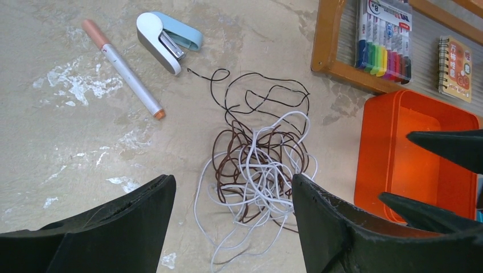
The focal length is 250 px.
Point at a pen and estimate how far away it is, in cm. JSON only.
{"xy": [89, 27], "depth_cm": 25.0}
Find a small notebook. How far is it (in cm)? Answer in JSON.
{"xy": [455, 71], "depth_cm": 42.4}
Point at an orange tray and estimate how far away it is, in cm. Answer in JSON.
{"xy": [401, 170], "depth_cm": 40.1}
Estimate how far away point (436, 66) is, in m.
0.431
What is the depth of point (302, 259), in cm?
33.1
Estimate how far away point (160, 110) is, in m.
0.268
